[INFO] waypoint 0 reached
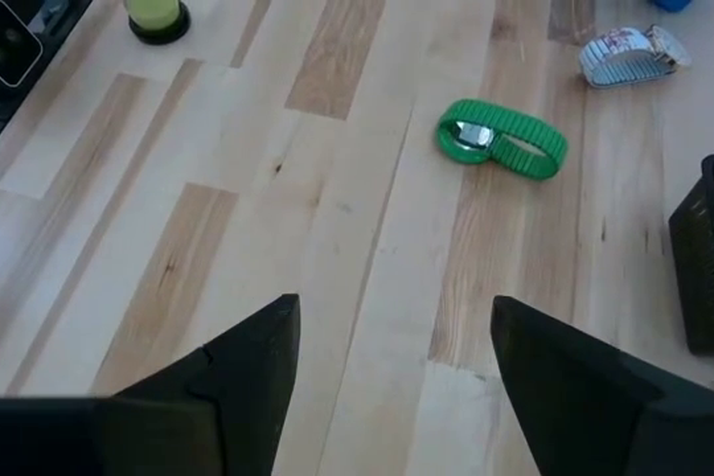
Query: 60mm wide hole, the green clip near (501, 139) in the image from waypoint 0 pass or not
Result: Yes
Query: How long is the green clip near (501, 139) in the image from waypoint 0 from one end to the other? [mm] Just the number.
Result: 82
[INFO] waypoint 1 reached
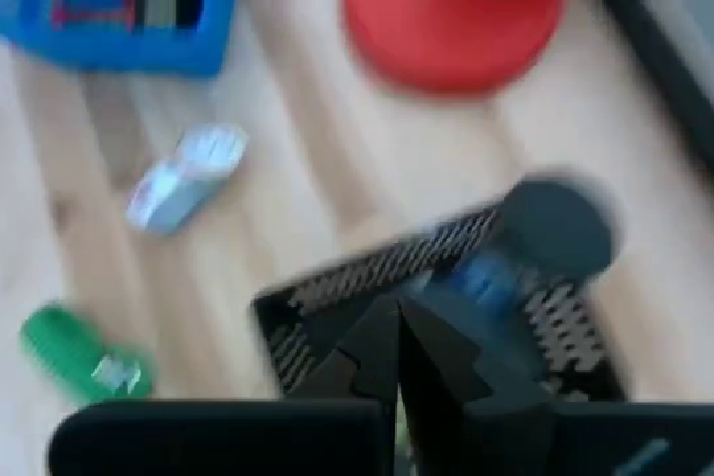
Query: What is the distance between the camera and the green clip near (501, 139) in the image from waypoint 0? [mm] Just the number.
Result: 285
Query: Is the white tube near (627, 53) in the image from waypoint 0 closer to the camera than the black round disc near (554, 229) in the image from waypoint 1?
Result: No
